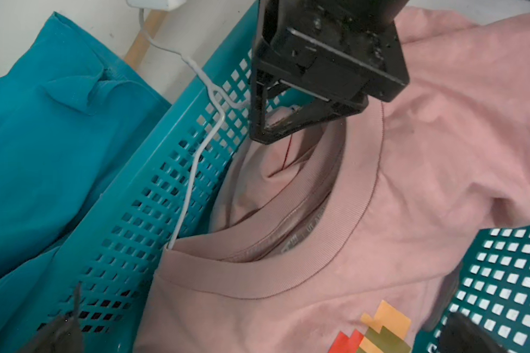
Prompt: how far do I still have to push forward to be even with the pale pink t-shirt seen at 281,324
I need it in millimetres. Roughly is fine. Just the number.
Response: 101

Prompt: Left or right of the gripper: the pale pink t-shirt seen at 281,324?
Response: right

